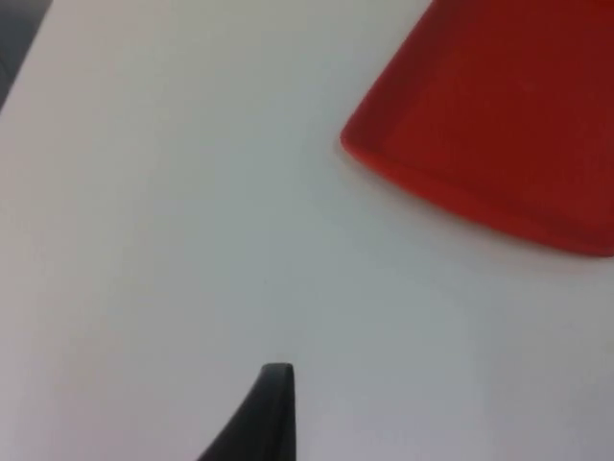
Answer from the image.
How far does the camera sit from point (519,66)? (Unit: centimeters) 59.0 centimeters.
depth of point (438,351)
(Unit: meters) 0.435 meters.
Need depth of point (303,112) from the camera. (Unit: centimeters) 55.8 centimeters.
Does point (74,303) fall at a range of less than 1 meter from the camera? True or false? True.
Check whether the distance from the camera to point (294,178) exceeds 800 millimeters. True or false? False.
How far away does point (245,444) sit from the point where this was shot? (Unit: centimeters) 8.5 centimeters.
